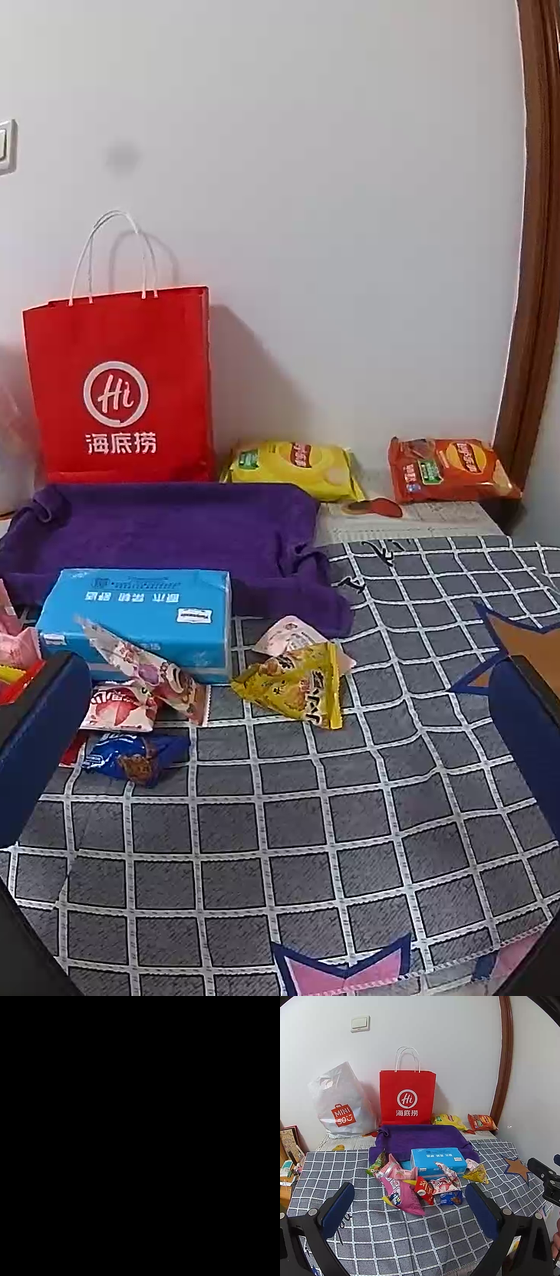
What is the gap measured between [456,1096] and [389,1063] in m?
0.392

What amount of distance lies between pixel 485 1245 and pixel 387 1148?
0.430m

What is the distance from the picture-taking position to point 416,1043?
1.672 feet

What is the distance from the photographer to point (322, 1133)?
631 millimetres

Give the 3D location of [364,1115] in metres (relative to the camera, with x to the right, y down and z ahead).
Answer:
(-0.226, -0.086, 0.508)

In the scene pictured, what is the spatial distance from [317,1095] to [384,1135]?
32.7 centimetres

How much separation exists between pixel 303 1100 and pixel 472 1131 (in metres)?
0.955

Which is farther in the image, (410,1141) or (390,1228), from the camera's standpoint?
(410,1141)

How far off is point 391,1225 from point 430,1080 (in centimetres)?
51.2

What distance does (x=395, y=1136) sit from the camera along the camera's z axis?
55.6 centimetres

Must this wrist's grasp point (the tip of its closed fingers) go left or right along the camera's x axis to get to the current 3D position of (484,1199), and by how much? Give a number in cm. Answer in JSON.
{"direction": "right", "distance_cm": 5.5}

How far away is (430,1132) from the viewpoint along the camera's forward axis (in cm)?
60.3

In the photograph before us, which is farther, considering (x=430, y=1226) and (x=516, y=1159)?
(x=516, y=1159)

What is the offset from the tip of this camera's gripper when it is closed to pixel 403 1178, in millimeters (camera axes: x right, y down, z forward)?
(-29, 60, 181)

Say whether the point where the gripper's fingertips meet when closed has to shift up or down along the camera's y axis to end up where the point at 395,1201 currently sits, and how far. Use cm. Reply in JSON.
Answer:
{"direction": "down", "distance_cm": 9.4}

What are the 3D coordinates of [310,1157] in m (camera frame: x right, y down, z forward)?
(-0.396, 0.069, 0.354)

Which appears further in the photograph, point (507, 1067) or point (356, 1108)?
point (507, 1067)

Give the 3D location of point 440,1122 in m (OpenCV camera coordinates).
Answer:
(0.099, -0.062, 0.637)

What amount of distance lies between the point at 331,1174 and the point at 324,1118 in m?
0.267

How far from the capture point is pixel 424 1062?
1.869ft

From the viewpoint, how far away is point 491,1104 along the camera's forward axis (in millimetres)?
767

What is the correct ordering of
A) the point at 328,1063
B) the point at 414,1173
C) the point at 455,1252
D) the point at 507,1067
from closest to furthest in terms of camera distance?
the point at 455,1252
the point at 414,1173
the point at 328,1063
the point at 507,1067

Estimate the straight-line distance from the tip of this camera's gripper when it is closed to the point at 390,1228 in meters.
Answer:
0.185

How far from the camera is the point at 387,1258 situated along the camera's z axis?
0.169 metres

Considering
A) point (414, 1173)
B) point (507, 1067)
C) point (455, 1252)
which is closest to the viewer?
point (455, 1252)

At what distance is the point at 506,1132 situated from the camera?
70.7 centimetres

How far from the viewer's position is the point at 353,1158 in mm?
407
